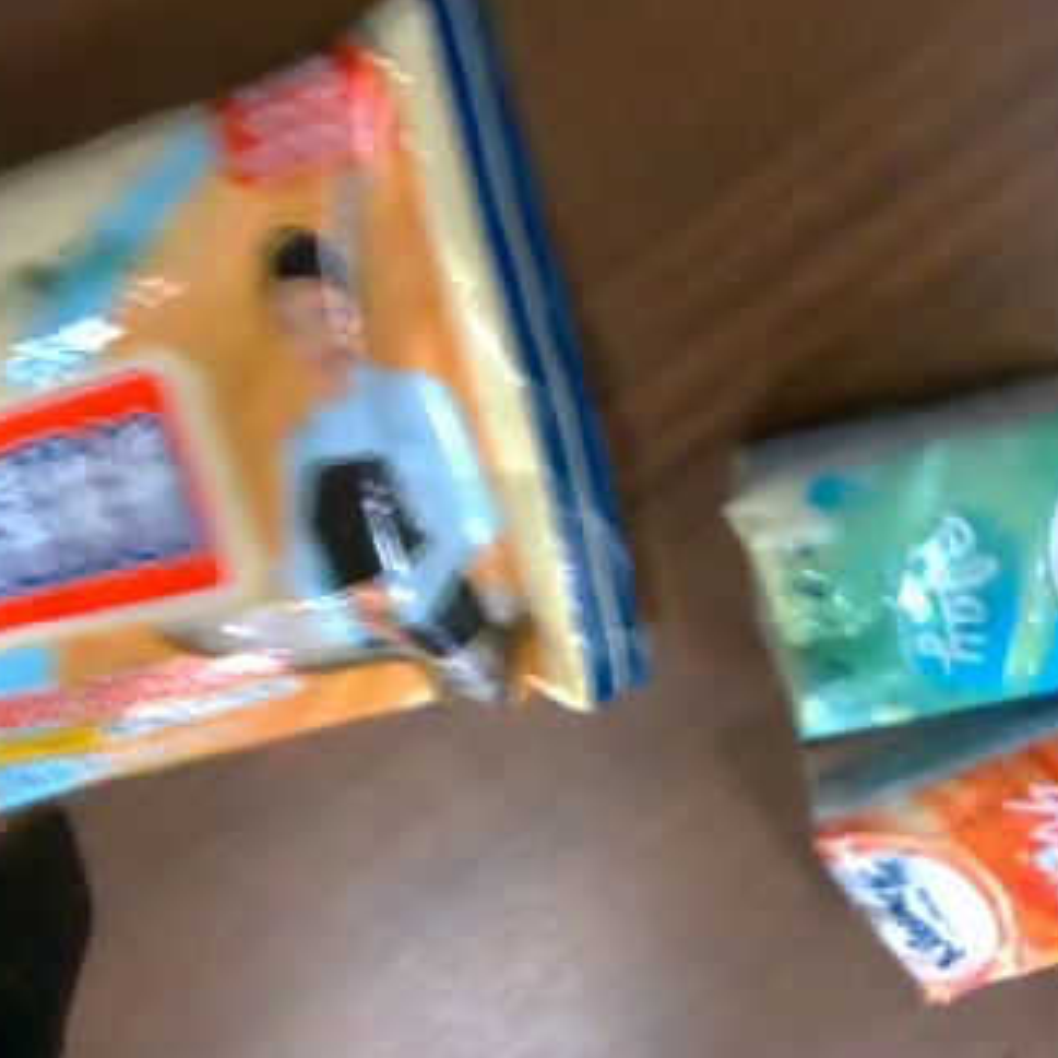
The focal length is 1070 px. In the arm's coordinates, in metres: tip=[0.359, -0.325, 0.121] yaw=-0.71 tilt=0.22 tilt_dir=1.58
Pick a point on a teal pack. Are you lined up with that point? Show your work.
Teal pack: pixel (971, 542)
Where the gripper would land: (674, 473)
Gap right in the picture ≈ 0.053 m
Gap up in the picture ≈ -0.002 m
Picture right, in the arm's axes = (cos(yaw), sin(yaw)) = (cos(-0.71), sin(-0.71)) = (0.758, -0.652)
Picture up, in the arm's axes = (-sin(yaw), cos(yaw)) = (0.652, 0.758)
Move = gap right × picture right + gap up × picture up = 0.053 × (0.758, -0.652) + (-0.002) × (0.652, 0.758) = (0.039, -0.036) m
New position = tip + move = (0.359, -0.325) + (0.039, -0.036) = (0.398, -0.361) m
Distance to move = √(0.039² + (-0.036)²) = 0.053 m
Lined up (within 0.02 m)? 0.053 ≥ 0.02, so no
